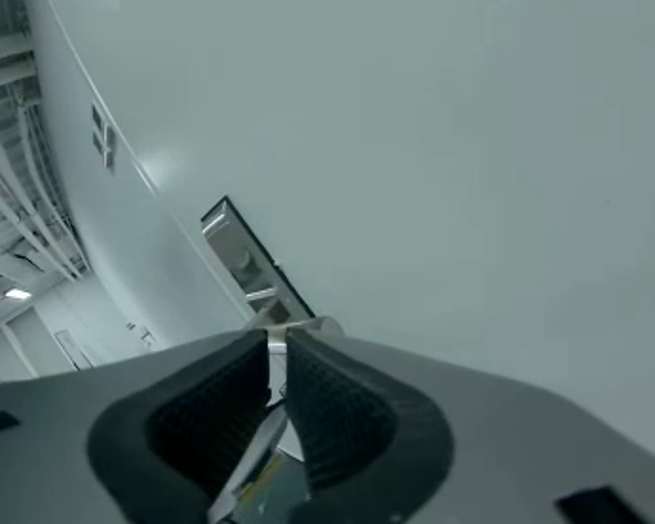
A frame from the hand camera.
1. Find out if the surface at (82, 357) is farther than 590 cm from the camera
no
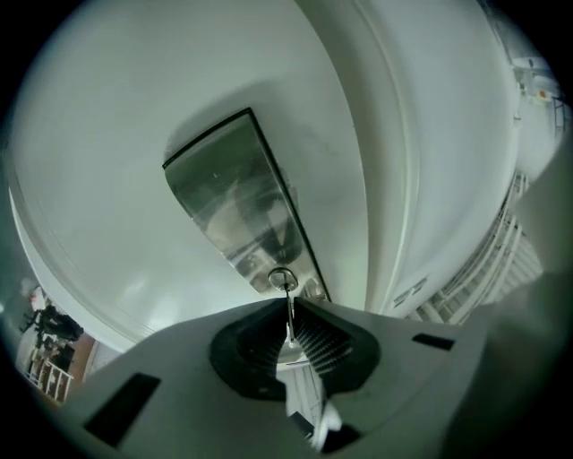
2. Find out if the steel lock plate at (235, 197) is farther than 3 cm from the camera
yes
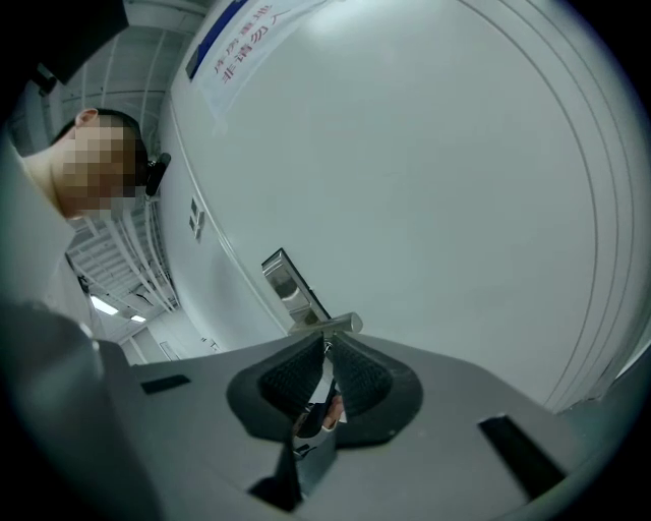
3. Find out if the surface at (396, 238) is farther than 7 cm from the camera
yes
